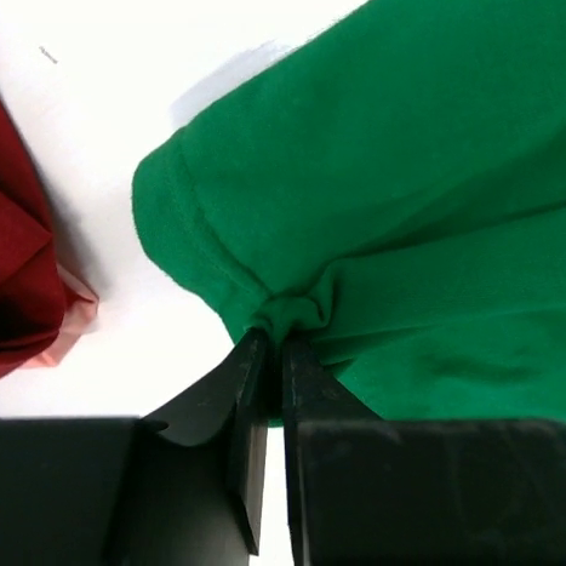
**Question:** Right or left: which way to slide the gripper toward the green cloth located at (441, 193)? Tell me briefly.
**Answer:** Right.

